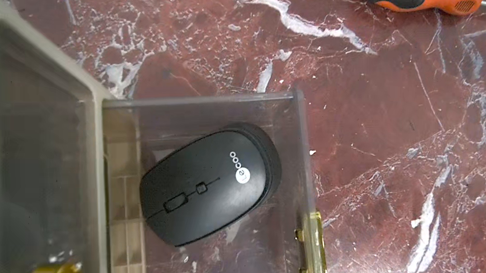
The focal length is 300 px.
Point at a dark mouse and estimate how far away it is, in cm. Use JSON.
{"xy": [216, 179], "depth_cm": 19.5}
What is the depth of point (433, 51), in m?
0.269
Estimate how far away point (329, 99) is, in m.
0.255
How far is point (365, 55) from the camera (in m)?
0.263
